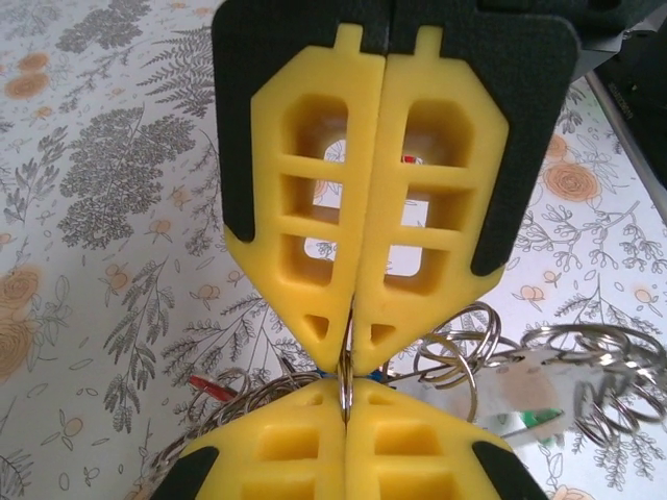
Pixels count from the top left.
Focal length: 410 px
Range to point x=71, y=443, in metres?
0.21 m
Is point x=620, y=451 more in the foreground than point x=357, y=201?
no
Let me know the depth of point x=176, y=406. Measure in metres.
0.22 m
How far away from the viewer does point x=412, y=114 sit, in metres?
0.06 m
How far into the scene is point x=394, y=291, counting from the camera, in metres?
0.08 m
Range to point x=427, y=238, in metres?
0.07 m
